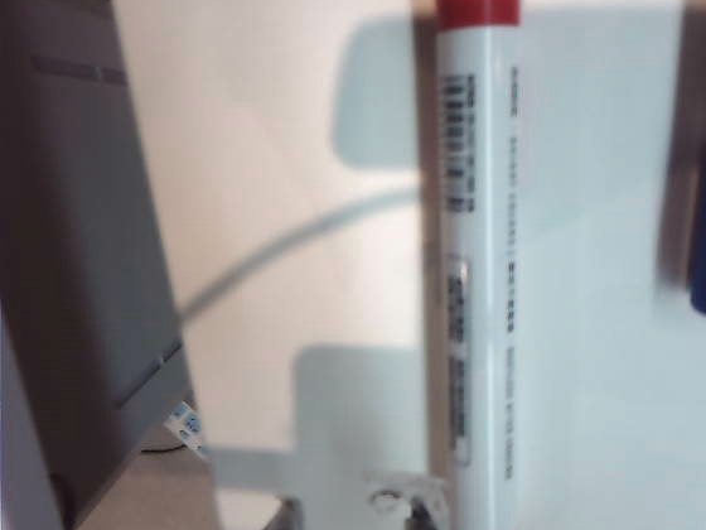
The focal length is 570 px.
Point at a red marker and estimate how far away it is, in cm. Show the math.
Position in the image: (477, 266)
Edge pixels: (444, 279), (516, 278)
Span in the image = √((516 − 444)² + (279 − 278)²) = 72 px
Real span ≈ 1.4 cm
Distance from the camera = focal length × real span ÷ span in the image = 570 × 1.4 ÷ 72 = 11.1 cm
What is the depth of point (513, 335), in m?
0.116
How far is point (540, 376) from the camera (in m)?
0.131
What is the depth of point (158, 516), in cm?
110.7
